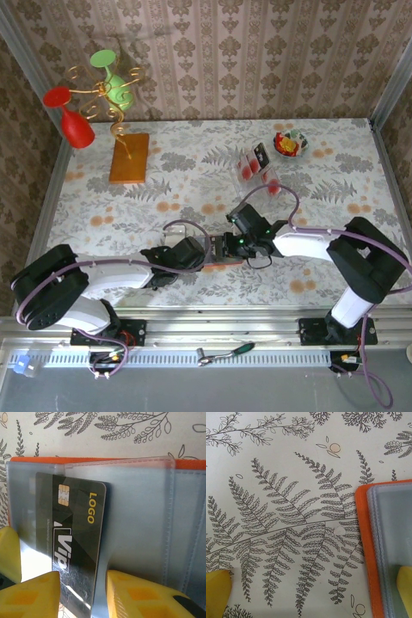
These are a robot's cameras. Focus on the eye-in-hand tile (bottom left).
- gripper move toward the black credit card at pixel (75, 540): Left: 0.4 cm, up: 1.6 cm, forward: 1.3 cm
